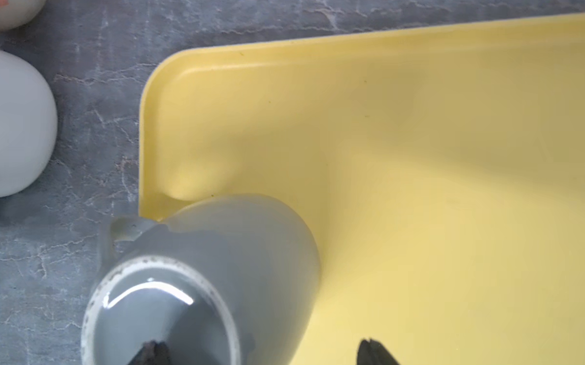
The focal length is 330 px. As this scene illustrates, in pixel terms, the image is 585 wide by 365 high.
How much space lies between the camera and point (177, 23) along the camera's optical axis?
0.20 metres

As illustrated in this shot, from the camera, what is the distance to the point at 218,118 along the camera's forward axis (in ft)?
0.64

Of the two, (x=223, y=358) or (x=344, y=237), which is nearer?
(x=223, y=358)

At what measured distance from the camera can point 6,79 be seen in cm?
17.9

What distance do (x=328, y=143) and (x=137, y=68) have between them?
5.33 inches

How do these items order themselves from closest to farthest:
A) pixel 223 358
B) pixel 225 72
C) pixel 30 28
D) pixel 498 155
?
pixel 223 358, pixel 498 155, pixel 225 72, pixel 30 28

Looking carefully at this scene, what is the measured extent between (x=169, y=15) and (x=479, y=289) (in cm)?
23.2

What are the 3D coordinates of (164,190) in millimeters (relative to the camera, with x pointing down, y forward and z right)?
(4, 199, -81)

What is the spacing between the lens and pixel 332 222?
18.5 centimetres

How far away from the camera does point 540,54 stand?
6.63 inches

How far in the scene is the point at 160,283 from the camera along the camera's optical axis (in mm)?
91

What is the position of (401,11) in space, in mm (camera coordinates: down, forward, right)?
(-88, 182, 58)

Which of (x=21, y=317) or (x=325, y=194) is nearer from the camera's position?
(x=325, y=194)

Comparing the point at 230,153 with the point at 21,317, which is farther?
the point at 21,317

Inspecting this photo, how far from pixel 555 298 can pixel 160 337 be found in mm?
180

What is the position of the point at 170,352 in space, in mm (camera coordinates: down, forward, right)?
(45, 91, -35)

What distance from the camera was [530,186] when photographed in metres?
0.17

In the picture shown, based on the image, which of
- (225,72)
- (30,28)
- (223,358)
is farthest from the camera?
(30,28)

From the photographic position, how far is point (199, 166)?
0.20 m

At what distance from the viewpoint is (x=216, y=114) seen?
19.4 cm

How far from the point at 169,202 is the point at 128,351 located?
116 millimetres

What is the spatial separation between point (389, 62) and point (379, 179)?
5.9cm

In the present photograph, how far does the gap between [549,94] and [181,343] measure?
192 mm
